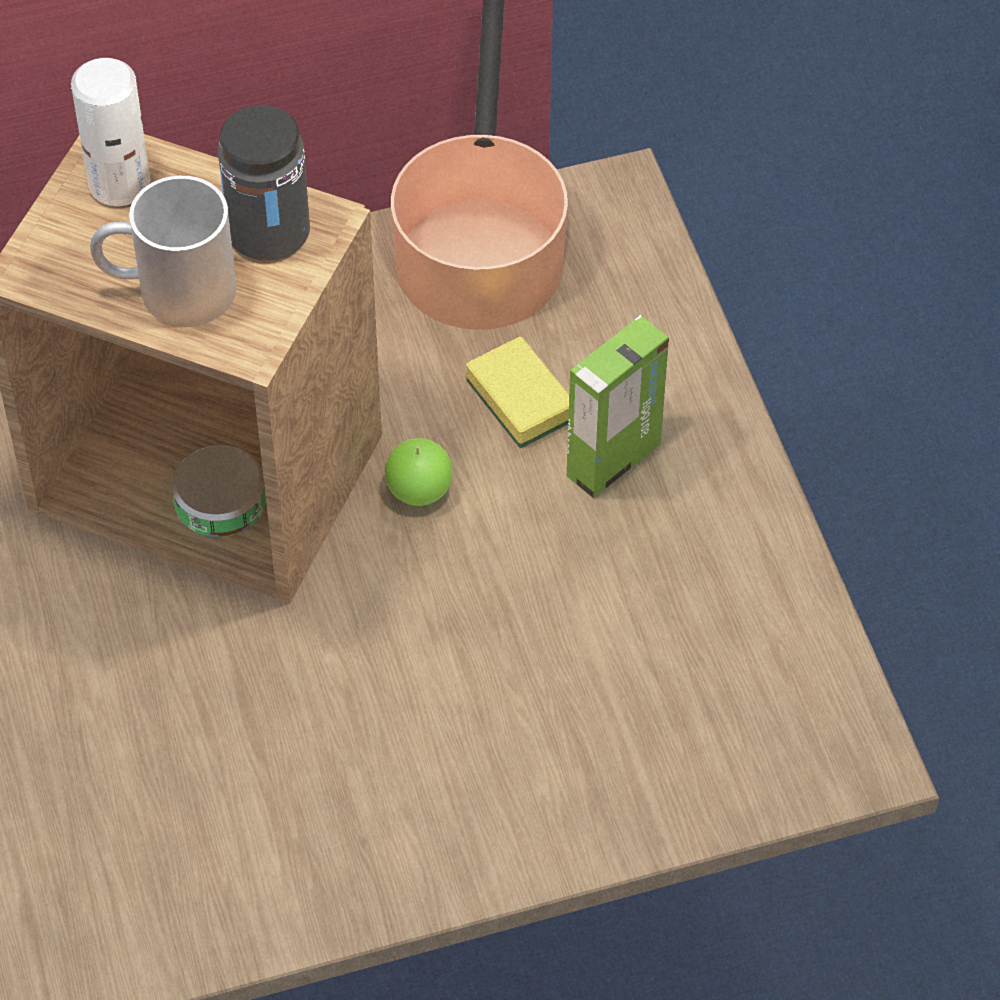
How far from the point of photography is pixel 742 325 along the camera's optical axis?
3.90 metres

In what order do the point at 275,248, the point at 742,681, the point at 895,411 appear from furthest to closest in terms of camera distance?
the point at 895,411, the point at 742,681, the point at 275,248

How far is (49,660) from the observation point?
2.63 meters

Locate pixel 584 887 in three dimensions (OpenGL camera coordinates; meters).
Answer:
(0.072, -0.330, -2.501)

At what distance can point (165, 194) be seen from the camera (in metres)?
2.41

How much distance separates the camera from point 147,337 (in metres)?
2.43

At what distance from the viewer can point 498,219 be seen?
9.589 ft

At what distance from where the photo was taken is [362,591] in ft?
8.77

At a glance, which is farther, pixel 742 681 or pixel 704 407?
pixel 704 407

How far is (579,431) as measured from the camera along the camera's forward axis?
2.67 m

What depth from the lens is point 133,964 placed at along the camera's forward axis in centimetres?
245.9

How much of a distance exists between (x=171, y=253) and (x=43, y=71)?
86.5cm

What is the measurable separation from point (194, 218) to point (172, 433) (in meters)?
0.37

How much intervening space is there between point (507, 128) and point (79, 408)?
0.89 meters

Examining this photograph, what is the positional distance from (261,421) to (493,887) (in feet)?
1.46

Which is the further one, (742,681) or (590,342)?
(590,342)

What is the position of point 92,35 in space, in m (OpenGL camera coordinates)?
(-0.435, 0.496, -3.129)
